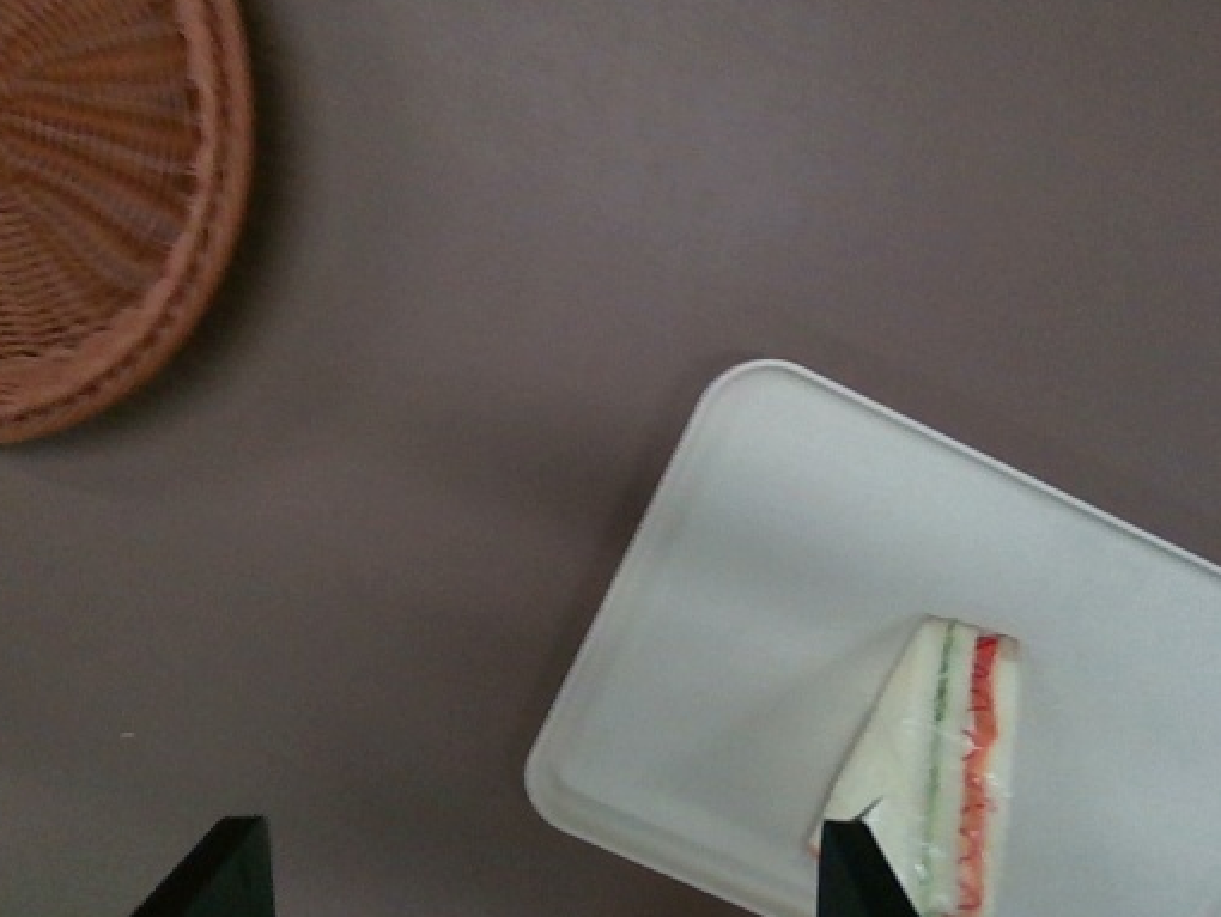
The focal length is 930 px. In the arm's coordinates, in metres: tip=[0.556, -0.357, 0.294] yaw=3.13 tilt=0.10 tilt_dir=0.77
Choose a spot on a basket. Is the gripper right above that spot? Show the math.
Basket: at (53, 101)
Where the gripper would land: (634, 500)
Offset right in the picture ≈ -0.250 m
Offset up in the picture ≈ 0.182 m
Picture right, in the arm's axes = (cos(yaw), sin(yaw)) = (cos(3.13), sin(3.13)) = (-1.000, 0.012)
Picture up, in the arm's axes = (-sin(yaw), cos(yaw)) = (-0.012, -1.000)
Move = offset right · picture right + offset up · picture up = -0.250 · (-1.000, 0.012) + 0.182 · (-0.012, -1.000) = (0.248, -0.185) m
Target = tip + move = (0.556, -0.357) + (0.248, -0.185) = (0.804, -0.542) m
Distance to move = √(0.248² + (-0.185)²) = 0.309 m
Lined up (within 0.02 m)? 0.309 ≥ 0.02, so no
